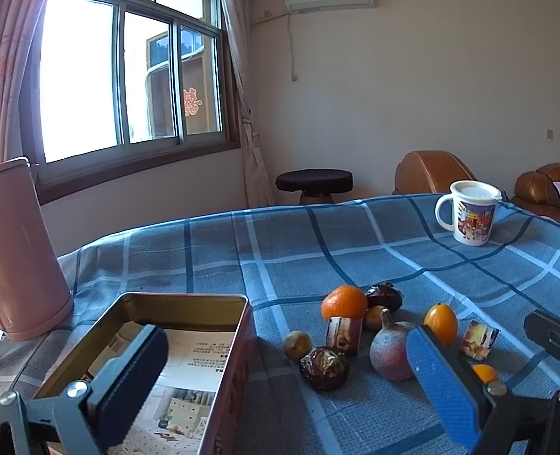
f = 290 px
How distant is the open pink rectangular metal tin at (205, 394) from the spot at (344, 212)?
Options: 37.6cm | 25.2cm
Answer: 37.6cm
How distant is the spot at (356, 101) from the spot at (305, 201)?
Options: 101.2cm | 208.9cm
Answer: 101.2cm
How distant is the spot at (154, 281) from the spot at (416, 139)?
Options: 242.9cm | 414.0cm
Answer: 242.9cm
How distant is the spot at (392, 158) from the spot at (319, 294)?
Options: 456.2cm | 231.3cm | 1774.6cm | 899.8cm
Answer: 231.3cm
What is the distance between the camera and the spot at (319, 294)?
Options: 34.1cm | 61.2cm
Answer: 34.1cm
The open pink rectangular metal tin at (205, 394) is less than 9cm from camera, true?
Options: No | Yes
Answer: No
